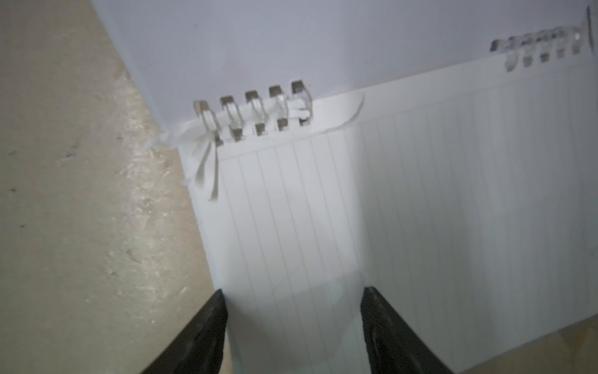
Question: Measured only along the gripper's pointing direction, how far away from the fingertips is the lined page in millimeters? A rough figure will do. Don't use digits.
Answer: twenty-nine millimetres

Question: What translation, sideways and vertical only, points the jaws at the lined page in millimeters? A rough figure will do. Don't use digits.
Answer: seventy millimetres to the right, thirty-three millimetres up

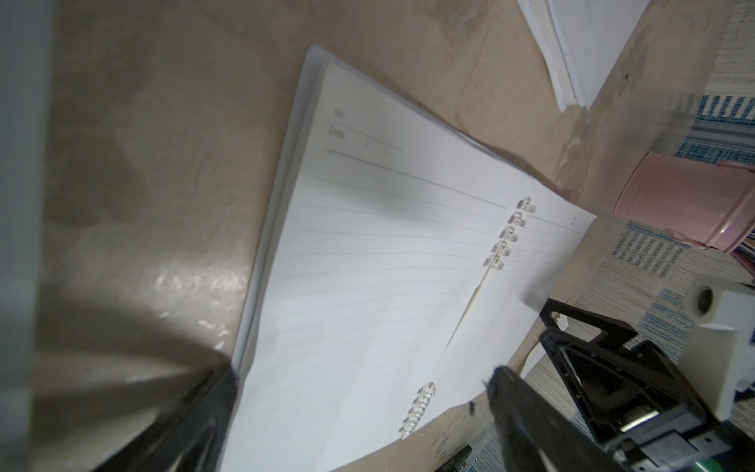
Question: Measured only along the gripper's pointing direction, how far away from the fingertips is the notebook at (x=407, y=223) in millimeters? A rough figure will do. Don't use digits.
Answer: forty-two millimetres

Question: What translation, sideways and vertical only, points the jaws at the notebook at (x=407, y=223) in millimeters? A rough figure will do. Don't use digits.
Answer: eighteen millimetres to the right, thirty-eight millimetres up

